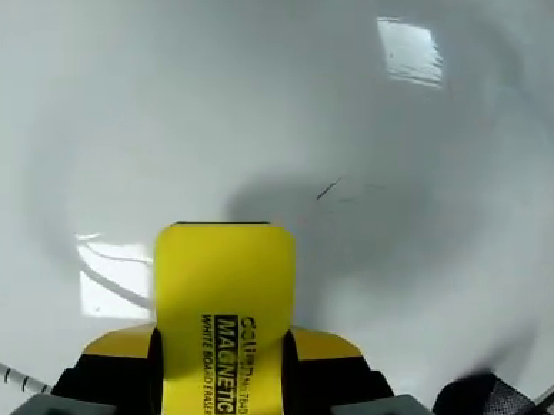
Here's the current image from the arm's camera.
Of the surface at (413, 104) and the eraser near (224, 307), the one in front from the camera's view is the eraser near (224, 307).
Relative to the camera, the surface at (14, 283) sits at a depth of 0.149 meters.
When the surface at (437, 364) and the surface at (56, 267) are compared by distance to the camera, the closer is the surface at (56, 267).
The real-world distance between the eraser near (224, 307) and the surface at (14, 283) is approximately 0.179 meters.
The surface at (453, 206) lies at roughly 0.184 meters from the camera.
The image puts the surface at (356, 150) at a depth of 0.175 meters.
